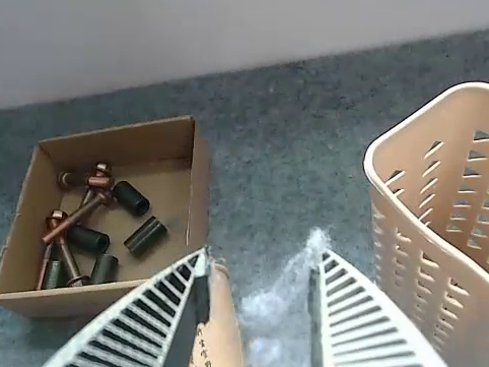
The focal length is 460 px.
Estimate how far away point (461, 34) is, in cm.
44.0
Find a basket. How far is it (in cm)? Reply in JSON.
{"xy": [461, 176], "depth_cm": 26.1}
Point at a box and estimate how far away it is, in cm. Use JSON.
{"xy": [159, 156], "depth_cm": 43.6}
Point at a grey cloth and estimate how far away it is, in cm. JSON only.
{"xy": [289, 128], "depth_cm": 42.7}
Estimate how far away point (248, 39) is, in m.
0.46
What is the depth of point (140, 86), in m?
0.51
